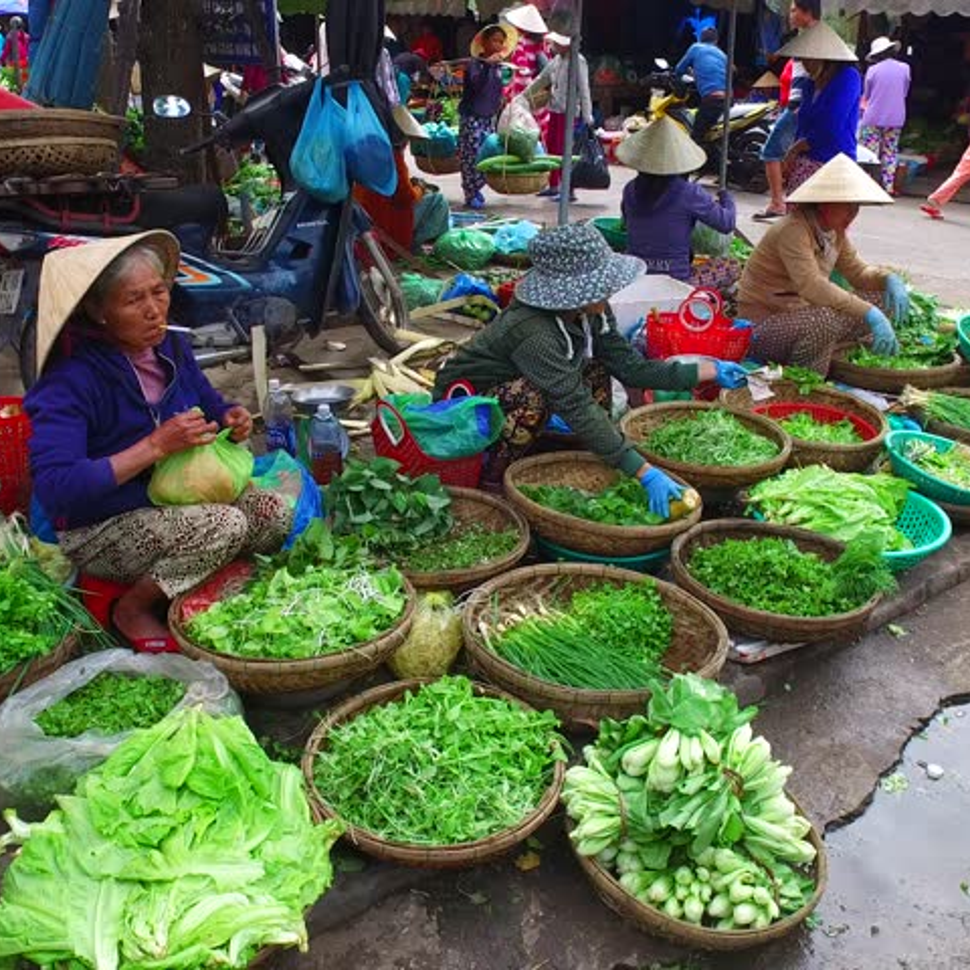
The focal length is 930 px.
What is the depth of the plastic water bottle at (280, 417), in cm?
393.8
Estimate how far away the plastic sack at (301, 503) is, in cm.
330.7
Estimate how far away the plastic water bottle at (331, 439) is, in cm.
368.4
